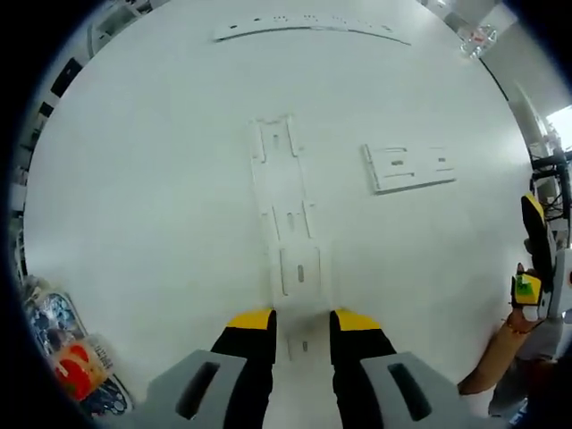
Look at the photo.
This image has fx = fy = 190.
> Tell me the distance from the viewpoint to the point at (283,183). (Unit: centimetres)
Approx. 14.6 centimetres.
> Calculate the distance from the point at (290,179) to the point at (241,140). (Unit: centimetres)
Approx. 5.6 centimetres.
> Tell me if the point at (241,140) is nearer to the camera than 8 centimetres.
No.
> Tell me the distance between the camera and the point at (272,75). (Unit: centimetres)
Approx. 15.3 centimetres.
